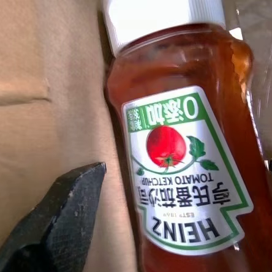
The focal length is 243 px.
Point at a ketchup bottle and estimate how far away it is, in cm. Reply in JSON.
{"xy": [185, 172], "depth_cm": 9.3}
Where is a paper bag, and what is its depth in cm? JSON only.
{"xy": [26, 74], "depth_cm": 8.4}
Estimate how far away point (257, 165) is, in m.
0.09
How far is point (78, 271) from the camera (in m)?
0.08
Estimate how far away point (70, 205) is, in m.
0.07
